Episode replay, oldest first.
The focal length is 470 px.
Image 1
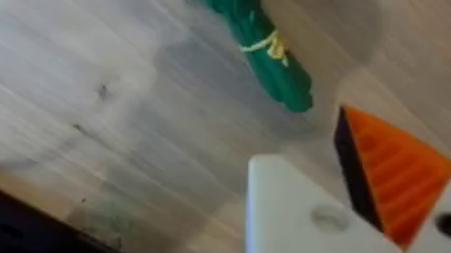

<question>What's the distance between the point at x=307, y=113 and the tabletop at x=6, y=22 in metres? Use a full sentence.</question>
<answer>distance from the point at x=307, y=113 to the tabletop at x=6, y=22 is roughly 0.183 m</answer>
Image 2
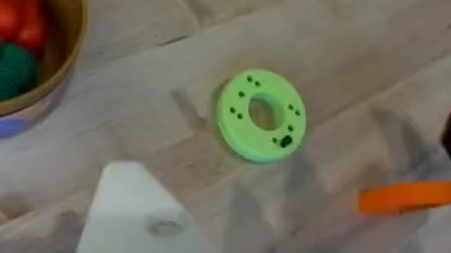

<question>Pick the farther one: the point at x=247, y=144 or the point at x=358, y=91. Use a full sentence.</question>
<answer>As for the point at x=247, y=144 and the point at x=358, y=91, the farther away is the point at x=358, y=91.</answer>
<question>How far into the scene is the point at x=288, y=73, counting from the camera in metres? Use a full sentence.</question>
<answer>The range from the camera to the point at x=288, y=73 is 0.490 m.</answer>
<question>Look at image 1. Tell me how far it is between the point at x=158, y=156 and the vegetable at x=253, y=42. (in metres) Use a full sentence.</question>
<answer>The 3D distance between the point at x=158, y=156 and the vegetable at x=253, y=42 comes to 0.097 m.</answer>
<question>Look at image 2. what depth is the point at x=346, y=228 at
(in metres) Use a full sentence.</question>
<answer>From the lens, the point at x=346, y=228 is about 0.460 m away.</answer>
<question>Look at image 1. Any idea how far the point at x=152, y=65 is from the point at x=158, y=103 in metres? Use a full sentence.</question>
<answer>In the real scene, the point at x=152, y=65 and the point at x=158, y=103 are separated by 0.024 m, point to point.</answer>
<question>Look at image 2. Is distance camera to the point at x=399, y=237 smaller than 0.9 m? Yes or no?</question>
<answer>Yes</answer>
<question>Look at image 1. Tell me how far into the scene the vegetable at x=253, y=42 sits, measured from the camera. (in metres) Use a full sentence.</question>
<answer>The distance from the camera to the vegetable at x=253, y=42 comes out to 0.255 m.</answer>
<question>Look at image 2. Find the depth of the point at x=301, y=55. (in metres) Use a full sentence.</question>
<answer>Measured from the camera, the point at x=301, y=55 is 0.505 m away.</answer>
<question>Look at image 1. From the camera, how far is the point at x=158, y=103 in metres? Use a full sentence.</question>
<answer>From the lens, the point at x=158, y=103 is about 0.282 m away.</answer>
